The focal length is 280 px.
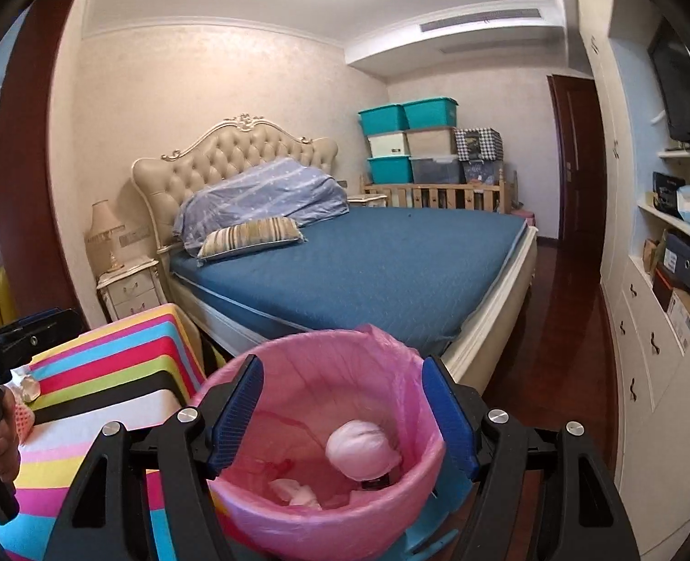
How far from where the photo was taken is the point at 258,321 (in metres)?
0.912

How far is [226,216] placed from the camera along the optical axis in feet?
5.250

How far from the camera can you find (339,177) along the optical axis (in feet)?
9.904

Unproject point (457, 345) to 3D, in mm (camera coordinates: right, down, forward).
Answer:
(275, 156, 636)

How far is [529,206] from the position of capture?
284.7cm

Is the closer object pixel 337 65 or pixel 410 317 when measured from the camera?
pixel 410 317

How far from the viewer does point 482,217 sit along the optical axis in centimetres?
154.2

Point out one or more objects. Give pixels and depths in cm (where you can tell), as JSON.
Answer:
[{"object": "thin pink plastic bag", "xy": [294, 522], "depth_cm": 11.9}, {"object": "crumpled white plastic bag", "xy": [363, 449]}, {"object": "dark printed carton", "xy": [375, 480]}]

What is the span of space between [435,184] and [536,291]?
152.8cm

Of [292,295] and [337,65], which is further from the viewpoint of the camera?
[337,65]

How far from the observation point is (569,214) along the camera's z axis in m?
2.365

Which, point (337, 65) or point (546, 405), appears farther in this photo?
point (337, 65)

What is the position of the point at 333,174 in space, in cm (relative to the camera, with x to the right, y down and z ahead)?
(-12.1, -116.2, 295.3)

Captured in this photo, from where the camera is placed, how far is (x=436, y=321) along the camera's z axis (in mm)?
610

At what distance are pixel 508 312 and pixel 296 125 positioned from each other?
2.571m

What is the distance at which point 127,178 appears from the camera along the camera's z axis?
148.8cm

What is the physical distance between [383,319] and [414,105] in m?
2.819

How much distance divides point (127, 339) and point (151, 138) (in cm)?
198.0
